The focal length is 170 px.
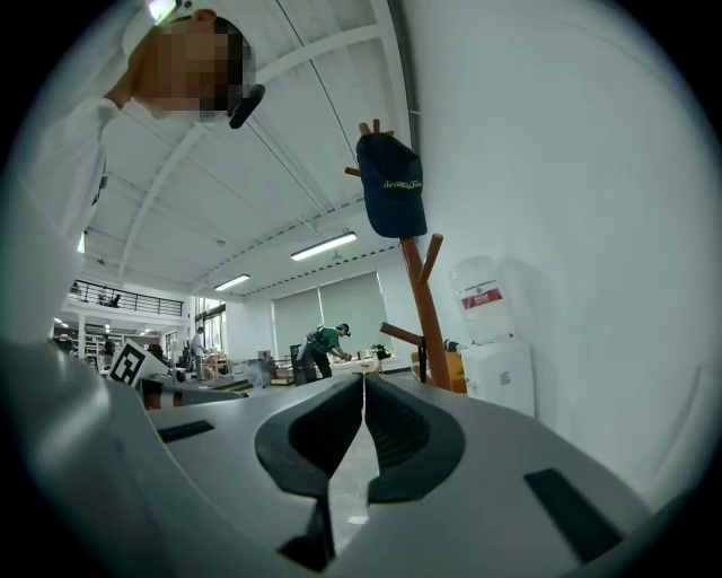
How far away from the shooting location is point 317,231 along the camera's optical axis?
2594mm

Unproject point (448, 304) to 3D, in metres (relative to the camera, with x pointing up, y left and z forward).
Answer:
(-0.222, -1.238, 2.318)

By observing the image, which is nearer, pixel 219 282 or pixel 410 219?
pixel 410 219

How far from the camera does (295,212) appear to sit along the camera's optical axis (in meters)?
2.346

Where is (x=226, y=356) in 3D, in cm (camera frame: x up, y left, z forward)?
(-206.3, 420.2, 419.7)

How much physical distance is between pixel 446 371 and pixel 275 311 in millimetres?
4961

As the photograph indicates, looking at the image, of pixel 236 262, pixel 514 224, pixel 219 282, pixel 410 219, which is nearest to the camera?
pixel 410 219

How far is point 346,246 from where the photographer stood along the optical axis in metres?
3.719

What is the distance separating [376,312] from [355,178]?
9.369 feet

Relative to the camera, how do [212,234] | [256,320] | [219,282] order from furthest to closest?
[256,320] → [219,282] → [212,234]

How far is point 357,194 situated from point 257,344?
14.994ft

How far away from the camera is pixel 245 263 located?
3246mm

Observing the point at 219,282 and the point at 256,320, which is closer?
the point at 219,282

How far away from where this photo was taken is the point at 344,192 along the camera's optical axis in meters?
2.217

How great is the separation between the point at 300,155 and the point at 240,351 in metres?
5.205

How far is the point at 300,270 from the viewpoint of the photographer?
4.249 meters

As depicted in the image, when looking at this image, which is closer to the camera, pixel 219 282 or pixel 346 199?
pixel 346 199

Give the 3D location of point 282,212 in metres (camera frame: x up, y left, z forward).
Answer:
(1.137, 1.202, 2.279)

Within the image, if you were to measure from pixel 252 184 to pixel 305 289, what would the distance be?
10.086ft

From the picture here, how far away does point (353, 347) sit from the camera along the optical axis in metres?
3.972

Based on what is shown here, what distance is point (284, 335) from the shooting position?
13.936 feet

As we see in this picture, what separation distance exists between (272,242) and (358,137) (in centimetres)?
218.3

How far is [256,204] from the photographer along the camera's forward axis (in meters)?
1.990
